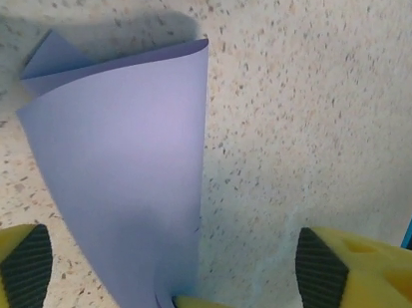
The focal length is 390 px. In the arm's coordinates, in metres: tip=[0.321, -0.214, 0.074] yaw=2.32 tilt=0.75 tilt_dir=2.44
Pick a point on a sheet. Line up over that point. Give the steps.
Sheet: pixel (129, 182)
Where the gripper would land: (59, 154)
Offset right in the image ≈ 0.026 m
Offset up in the image ≈ -0.023 m
Image right, in the arm's axes = (cos(yaw), sin(yaw)) = (cos(2.32), sin(2.32)) = (-0.681, 0.732)
Image up, in the arm's axes = (-sin(yaw), cos(yaw)) = (-0.732, -0.681)
Move = offset right * image right + offset up * image up = 0.026 * (-0.681, 0.732) + (-0.023) * (-0.732, -0.681) = (-0.001, 0.035) m
Target = tip + move = (0.321, -0.214) + (-0.001, 0.035) = (0.320, -0.179) m
Distance to move = sqrt((-0.001)^2 + 0.035^2) = 0.035 m
Already lined up (within 0.02 m)? 0.035 >= 0.02, so no
